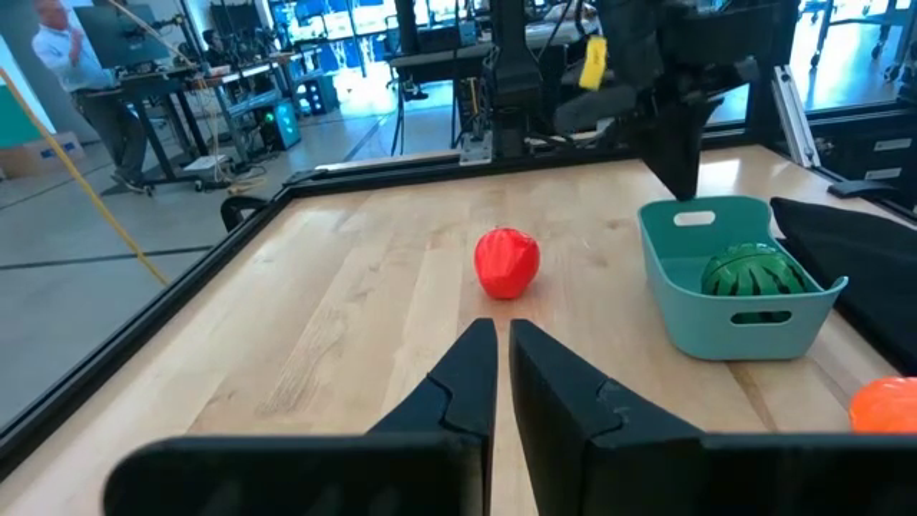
From the image, the width of the red fruit at (507,258) is estimated at 0.06 meters.
The 3D distance between the red fruit at (507,258) and the orange ball at (883,403) comes to 0.26 meters.
